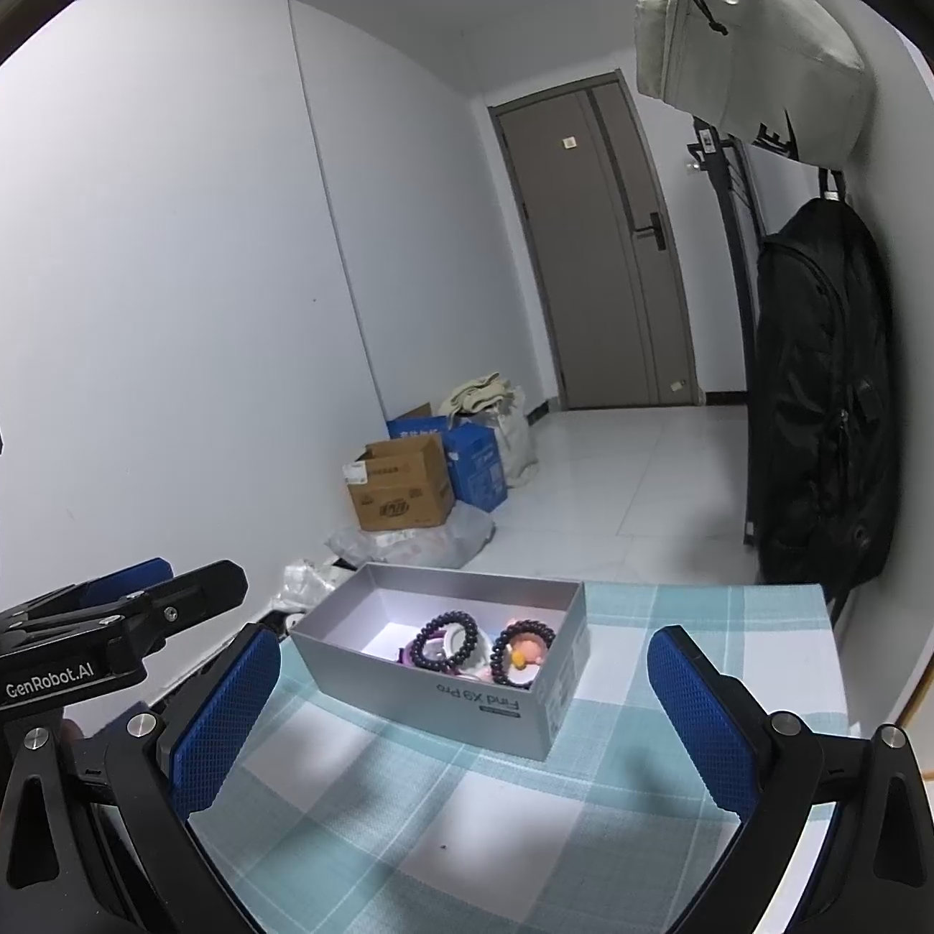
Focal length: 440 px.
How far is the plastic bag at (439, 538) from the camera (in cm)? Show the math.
Physical size ≈ 44.8 cm
Edge pixels: (346, 561), (493, 526)
Size in the image = √((493 - 346)² + (561 - 526)²) = 151 px
Depth = focal length · physical size / size in the image = 440 · 44.8 / 151 = 130.5 cm
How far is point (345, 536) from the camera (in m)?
1.251
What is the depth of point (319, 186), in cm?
112.6
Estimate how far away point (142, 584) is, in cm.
18.7
